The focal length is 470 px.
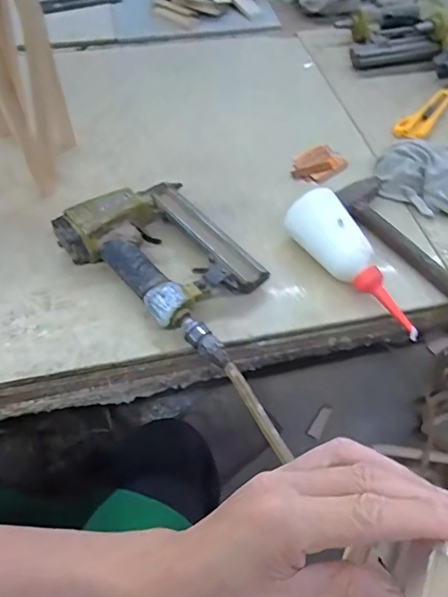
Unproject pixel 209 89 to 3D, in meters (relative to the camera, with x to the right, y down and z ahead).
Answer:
(-0.024, -0.349, 0.787)

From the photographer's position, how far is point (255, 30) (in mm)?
830

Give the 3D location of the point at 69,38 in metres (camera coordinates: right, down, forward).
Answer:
(-0.291, -0.490, 0.887)

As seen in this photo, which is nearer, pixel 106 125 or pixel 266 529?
pixel 266 529

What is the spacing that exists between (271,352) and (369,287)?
122mm

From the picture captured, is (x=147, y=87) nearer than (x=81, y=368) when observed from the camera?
No

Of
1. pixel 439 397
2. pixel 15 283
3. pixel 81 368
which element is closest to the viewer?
pixel 81 368

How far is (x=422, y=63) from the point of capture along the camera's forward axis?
755 mm

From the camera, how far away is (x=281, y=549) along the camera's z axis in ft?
0.640

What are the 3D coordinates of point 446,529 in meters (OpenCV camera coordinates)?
(0.088, 0.092, 0.187)

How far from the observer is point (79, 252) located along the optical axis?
1.612ft

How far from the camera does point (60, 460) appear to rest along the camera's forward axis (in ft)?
3.460

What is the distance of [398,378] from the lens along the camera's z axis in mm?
1212

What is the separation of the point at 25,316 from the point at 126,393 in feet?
0.424

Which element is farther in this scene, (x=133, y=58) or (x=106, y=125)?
(x=133, y=58)

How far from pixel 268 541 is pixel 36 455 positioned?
3.207 feet

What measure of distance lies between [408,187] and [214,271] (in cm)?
27.2

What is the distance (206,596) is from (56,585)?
8.2 cm

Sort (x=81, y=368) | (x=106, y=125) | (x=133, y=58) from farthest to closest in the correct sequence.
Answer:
(x=133, y=58)
(x=106, y=125)
(x=81, y=368)

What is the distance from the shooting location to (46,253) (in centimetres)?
52.7

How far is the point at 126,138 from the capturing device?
0.672 m

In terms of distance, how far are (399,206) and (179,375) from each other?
1.122 feet

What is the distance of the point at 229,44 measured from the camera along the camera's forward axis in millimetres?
806
